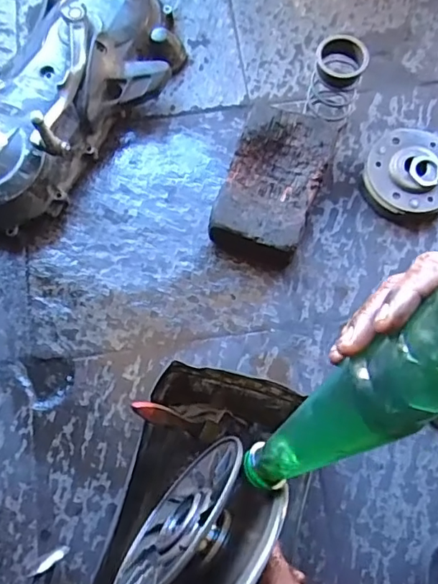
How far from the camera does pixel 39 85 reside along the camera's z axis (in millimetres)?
625

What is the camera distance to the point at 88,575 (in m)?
0.541

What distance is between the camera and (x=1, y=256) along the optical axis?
2.086 feet

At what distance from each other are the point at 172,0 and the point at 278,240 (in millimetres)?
402

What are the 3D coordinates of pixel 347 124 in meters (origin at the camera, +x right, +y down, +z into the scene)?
(0.166, -0.216, 0.681)

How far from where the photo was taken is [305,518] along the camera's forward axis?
551 mm

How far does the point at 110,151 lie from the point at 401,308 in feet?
1.626

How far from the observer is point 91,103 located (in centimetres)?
62.3

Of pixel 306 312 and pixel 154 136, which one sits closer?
pixel 306 312

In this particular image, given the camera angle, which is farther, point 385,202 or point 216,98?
point 216,98

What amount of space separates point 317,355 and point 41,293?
1.072 feet

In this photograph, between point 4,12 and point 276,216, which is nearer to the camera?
point 276,216

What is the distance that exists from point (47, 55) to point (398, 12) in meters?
0.472

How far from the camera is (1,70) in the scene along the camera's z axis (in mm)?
700

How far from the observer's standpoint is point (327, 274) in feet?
2.049

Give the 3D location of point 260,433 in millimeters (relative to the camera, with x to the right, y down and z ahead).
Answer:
(44, 150, 562)

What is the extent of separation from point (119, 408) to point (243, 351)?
0.496ft

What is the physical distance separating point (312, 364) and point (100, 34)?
461mm

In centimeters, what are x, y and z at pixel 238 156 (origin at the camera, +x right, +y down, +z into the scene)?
(2.4, -15.9, 62.1)

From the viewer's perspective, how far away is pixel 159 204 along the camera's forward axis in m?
0.653

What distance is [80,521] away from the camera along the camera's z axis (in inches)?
21.88
